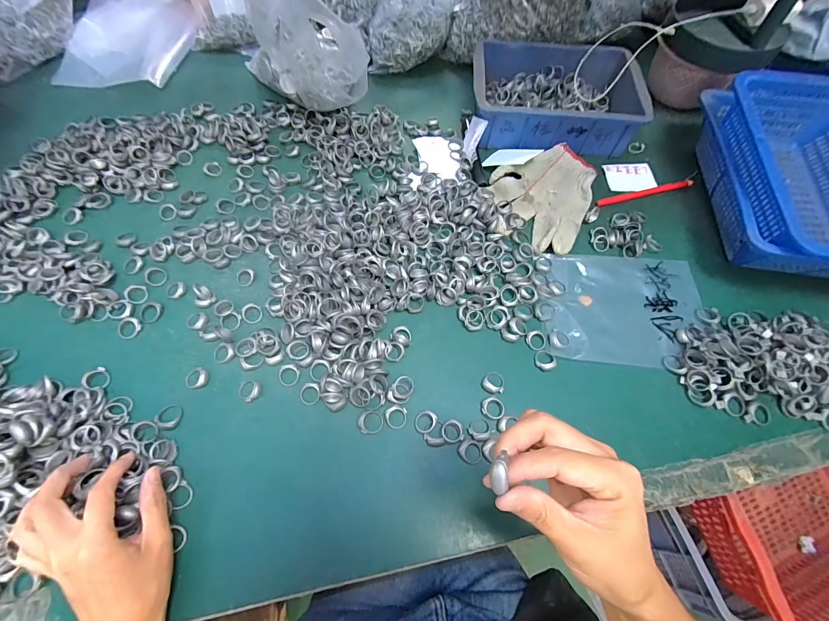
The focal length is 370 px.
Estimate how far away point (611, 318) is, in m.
0.433
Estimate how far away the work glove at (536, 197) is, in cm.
50.9
